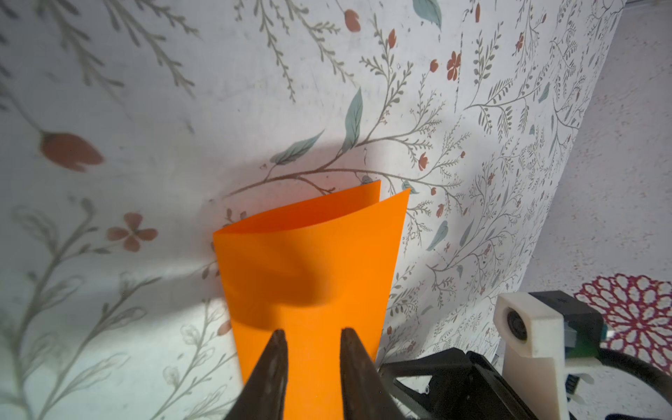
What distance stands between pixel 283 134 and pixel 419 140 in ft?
0.33

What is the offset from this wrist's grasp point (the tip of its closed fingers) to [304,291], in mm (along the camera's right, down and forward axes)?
(-5, -13, 21)

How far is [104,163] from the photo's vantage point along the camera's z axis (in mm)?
69

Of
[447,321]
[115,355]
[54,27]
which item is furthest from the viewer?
[447,321]

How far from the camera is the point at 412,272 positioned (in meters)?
0.20

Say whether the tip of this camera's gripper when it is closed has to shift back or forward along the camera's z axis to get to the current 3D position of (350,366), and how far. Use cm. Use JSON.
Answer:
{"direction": "back", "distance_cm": 2.2}

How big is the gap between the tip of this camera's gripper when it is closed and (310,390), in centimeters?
7.5

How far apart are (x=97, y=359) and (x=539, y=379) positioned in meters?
0.25

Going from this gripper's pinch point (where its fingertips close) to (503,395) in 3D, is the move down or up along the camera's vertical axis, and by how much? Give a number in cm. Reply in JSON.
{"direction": "down", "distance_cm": 8.1}

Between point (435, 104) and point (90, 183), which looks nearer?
point (90, 183)

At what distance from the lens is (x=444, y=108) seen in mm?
163

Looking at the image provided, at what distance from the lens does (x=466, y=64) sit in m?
0.17

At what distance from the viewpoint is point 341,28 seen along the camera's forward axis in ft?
0.33

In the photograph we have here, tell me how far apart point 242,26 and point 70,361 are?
0.390 ft

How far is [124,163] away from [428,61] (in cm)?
15.9

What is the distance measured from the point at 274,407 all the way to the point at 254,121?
3.41 inches

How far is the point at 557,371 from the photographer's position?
148mm

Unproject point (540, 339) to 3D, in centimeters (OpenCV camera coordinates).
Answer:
(14.1, 7.7, 14.7)

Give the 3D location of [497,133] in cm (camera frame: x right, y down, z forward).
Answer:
(17.7, -6.8, 22.7)

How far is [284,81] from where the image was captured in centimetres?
9.3

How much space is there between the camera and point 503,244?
34.8cm

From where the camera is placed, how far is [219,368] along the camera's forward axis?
111mm

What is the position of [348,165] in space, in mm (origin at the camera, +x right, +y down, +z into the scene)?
(17, -21, 124)

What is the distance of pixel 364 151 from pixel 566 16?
0.31 metres

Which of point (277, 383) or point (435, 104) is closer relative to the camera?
point (277, 383)

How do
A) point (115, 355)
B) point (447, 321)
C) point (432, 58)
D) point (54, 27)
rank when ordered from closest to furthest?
point (54, 27) < point (115, 355) < point (432, 58) < point (447, 321)

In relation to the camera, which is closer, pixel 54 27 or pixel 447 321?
pixel 54 27
